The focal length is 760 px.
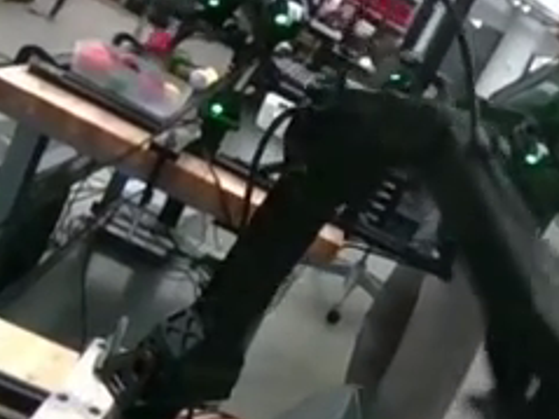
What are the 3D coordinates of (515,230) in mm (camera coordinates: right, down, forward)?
(139, 11, 432)

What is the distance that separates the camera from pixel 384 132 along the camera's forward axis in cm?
52.8

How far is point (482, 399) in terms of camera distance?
0.434 meters

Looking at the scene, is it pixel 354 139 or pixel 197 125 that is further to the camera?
pixel 197 125

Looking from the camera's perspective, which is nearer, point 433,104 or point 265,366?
point 433,104

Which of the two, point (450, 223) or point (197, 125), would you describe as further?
point (197, 125)

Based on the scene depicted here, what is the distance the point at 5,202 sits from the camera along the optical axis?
1.898 m

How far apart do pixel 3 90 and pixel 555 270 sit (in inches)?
58.67

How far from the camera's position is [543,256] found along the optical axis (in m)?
0.420

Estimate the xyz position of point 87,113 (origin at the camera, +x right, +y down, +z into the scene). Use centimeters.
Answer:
(-38.1, -19.3, 174.0)

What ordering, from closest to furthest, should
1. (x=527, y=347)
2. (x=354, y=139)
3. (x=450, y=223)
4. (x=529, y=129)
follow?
1. (x=527, y=347)
2. (x=450, y=223)
3. (x=354, y=139)
4. (x=529, y=129)

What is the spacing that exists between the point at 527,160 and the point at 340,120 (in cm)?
127.8

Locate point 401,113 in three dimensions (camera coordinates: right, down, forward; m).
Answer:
(0.083, -0.065, 0.516)

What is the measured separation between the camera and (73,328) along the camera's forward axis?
2275 millimetres

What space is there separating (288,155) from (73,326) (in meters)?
1.826

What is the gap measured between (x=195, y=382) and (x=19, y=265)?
1.777 metres

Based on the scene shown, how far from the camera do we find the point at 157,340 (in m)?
0.676

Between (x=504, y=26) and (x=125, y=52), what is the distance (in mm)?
3116

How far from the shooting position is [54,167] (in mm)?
2055

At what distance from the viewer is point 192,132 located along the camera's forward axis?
72.47 inches

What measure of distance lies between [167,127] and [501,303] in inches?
57.49

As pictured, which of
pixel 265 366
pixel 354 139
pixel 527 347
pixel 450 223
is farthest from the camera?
pixel 265 366

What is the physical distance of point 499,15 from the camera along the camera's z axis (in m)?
4.620
